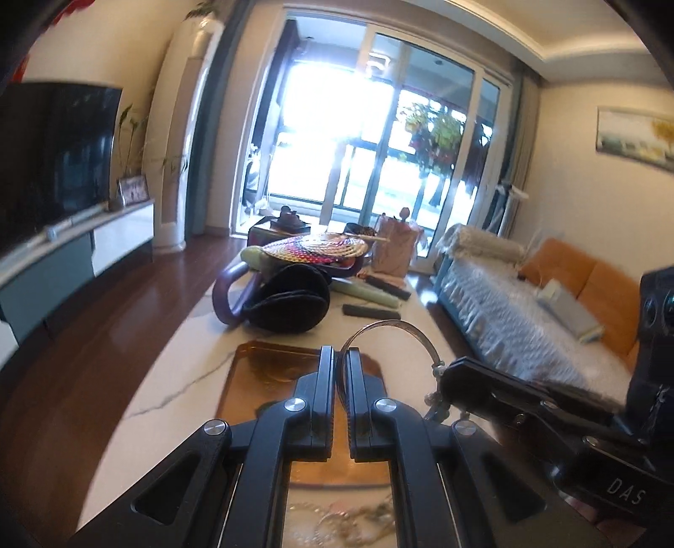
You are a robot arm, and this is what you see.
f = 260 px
Looking at this photo, what's the depth of the pink bag seen at (394,249)? Answer: 87.1 cm
From point (204,200), how far is the copper tray seen at (270,371)? Answer: 192.4 cm
Is the sofa seen at (548,304) farther from the camera than the woven fan seen at (320,249)? (yes/no) Answer: yes
Camera distance of the purple handle seen at (224,296)? Answer: 42.5 cm
How far does the camera sit from point (413,266)? Answer: 234.0 cm
How long would a straight line from the purple handle seen at (224,296) to the sofa seen at (548,304) be? Answer: 138.0 cm
For this image, determine the depth of point (204,200). Answer: 183.3 cm
